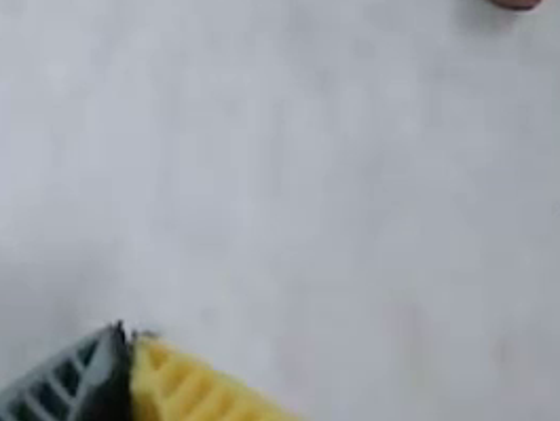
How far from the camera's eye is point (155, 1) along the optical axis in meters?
0.149

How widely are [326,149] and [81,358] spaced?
0.050 m

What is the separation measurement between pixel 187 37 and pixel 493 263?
5.8 cm

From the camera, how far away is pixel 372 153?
14.8 centimetres

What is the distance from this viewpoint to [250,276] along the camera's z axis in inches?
5.68

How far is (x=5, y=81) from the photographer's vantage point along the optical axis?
145 millimetres

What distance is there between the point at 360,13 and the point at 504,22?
2.2 cm

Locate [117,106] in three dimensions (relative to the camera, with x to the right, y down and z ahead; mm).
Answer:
(-25, -16, 146)

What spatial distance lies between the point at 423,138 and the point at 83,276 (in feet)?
0.184

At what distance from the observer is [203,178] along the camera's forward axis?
5.74 inches

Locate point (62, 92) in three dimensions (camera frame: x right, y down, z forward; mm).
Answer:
(-34, -18, 146)

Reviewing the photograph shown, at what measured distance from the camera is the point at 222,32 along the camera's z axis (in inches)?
5.87

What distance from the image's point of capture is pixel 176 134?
14.6 cm

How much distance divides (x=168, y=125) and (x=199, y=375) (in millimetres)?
44

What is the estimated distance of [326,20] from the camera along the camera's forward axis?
151mm

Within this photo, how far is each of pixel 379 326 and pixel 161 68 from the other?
0.169 ft

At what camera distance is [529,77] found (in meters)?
0.152

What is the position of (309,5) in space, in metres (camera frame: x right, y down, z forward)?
(0.005, -0.032, 0.151)
